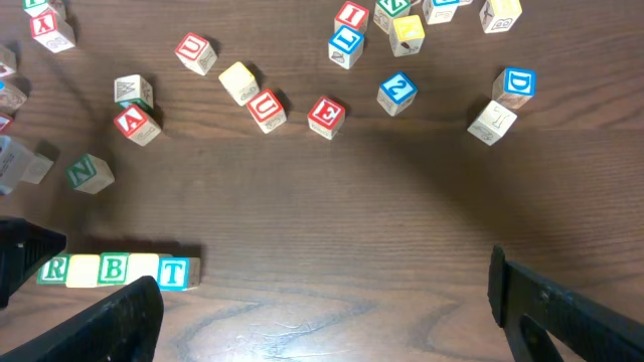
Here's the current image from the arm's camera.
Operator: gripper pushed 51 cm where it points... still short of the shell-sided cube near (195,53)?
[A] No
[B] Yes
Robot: [A]
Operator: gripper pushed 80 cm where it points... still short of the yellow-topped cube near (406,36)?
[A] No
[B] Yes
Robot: [A]
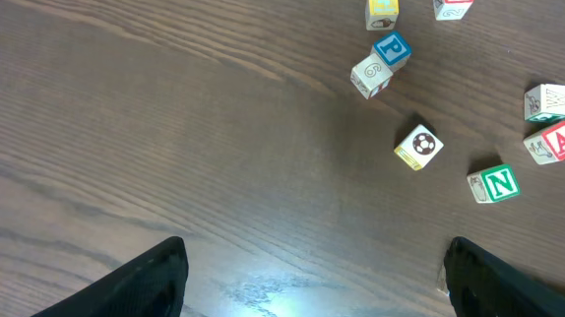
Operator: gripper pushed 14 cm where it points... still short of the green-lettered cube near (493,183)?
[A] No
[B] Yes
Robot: [B]
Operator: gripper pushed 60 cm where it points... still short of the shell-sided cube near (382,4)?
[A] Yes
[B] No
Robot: [B]
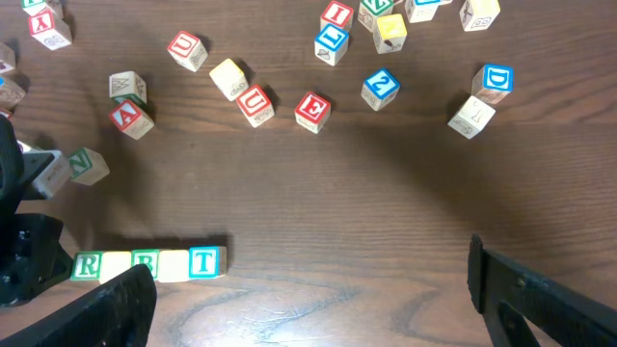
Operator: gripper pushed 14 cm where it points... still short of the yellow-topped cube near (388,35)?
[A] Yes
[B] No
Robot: [A]
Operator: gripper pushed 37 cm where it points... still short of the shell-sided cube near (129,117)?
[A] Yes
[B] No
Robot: [B]
